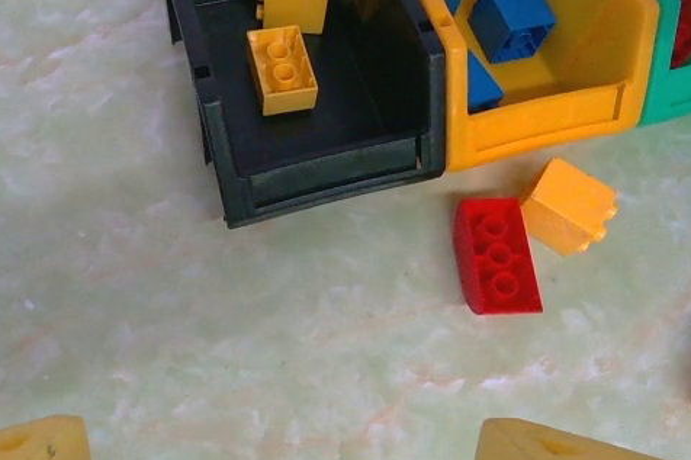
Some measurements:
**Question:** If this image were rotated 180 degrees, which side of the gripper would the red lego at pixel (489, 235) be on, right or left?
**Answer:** left

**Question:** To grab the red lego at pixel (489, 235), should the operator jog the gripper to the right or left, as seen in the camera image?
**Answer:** right

